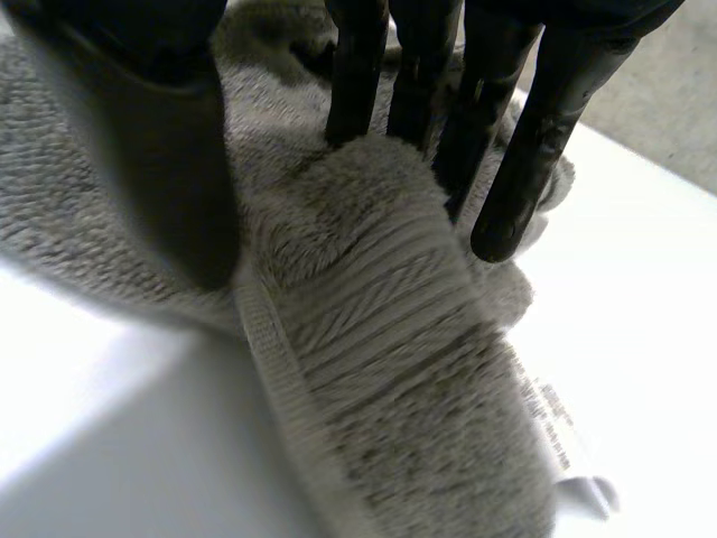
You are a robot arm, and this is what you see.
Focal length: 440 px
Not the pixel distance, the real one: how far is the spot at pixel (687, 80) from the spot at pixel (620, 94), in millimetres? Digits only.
77
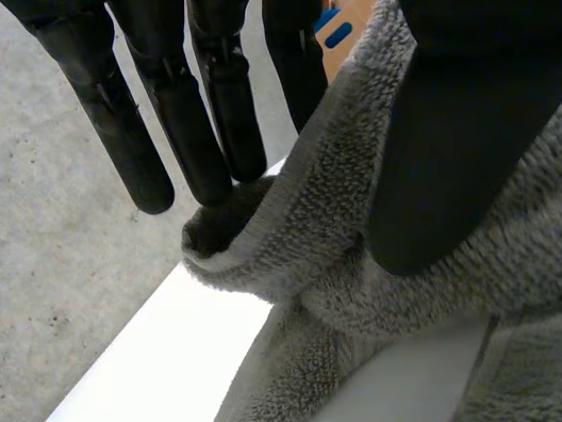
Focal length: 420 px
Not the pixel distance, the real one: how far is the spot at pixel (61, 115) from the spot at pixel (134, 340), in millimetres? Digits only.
395
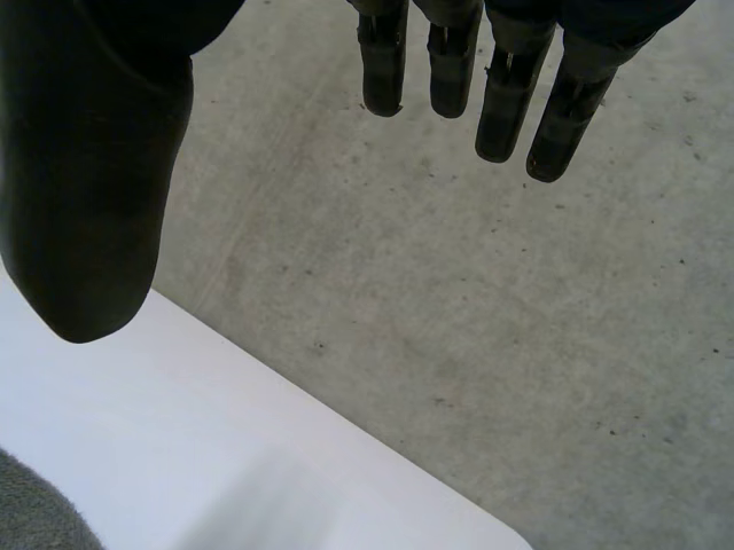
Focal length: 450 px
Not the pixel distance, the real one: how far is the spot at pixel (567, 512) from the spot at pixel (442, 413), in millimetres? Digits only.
239
